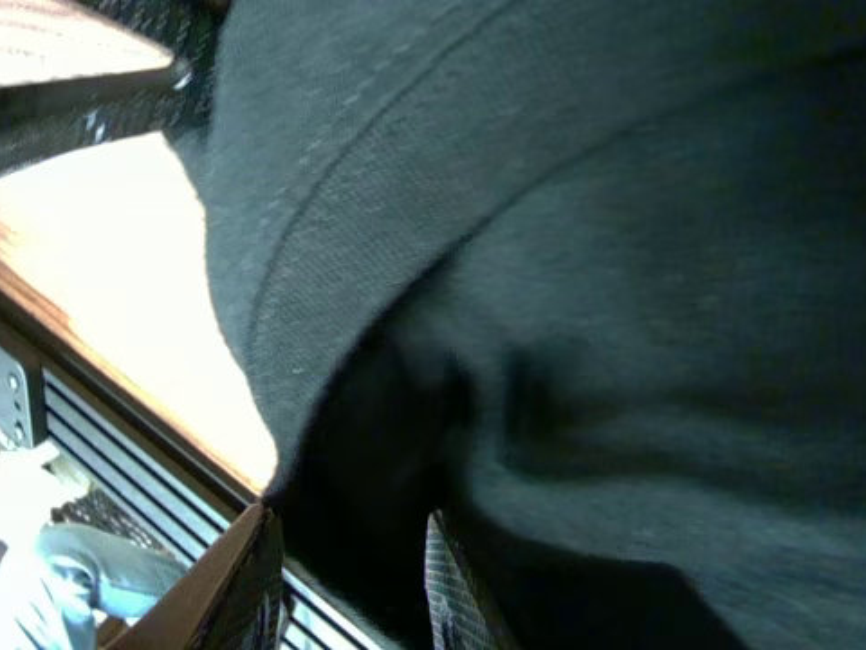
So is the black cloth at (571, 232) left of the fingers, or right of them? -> right
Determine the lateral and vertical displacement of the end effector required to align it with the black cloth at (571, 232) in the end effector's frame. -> right 3.3 centimeters, then up 4.7 centimeters
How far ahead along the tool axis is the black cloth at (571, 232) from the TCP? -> around 1.3 centimeters
